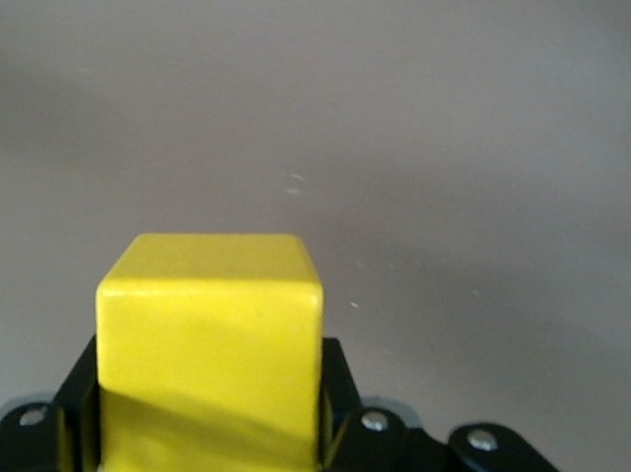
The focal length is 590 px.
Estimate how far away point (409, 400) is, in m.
0.431
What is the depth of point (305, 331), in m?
0.132
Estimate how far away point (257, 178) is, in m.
0.405
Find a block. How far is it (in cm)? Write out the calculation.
Position in the image: (210, 318)
Endpoints: (98, 363), (320, 363)
Size in the image = 320 - 98 = 222 px
Actual size ≈ 5.0 cm
Depth = focal length × actual size / size in the image = 590 × 5.0 / 222 = 13.3 cm
